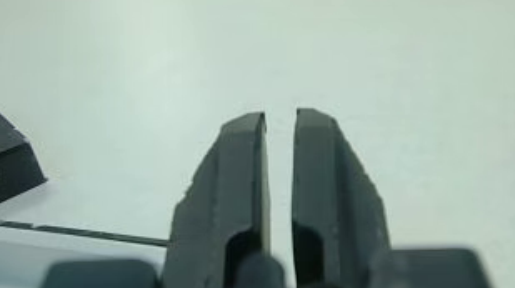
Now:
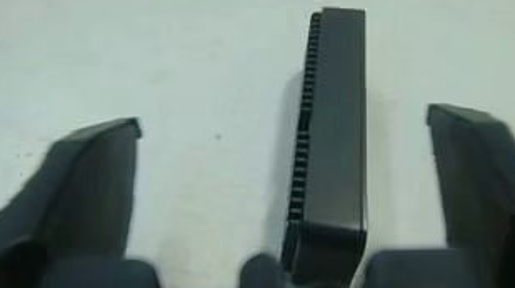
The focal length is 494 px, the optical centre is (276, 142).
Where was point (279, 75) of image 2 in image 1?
out of view
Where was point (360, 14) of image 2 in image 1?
out of view
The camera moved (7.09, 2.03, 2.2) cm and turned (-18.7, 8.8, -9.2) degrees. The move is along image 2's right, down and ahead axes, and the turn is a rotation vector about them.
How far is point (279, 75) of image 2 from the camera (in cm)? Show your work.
In image 1: out of view, so can't triangulate
Estimated depth ~ 17.5 cm
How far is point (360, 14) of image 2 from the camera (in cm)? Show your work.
In image 1: out of view, so can't triangulate
Estimated depth ~ 15.7 cm
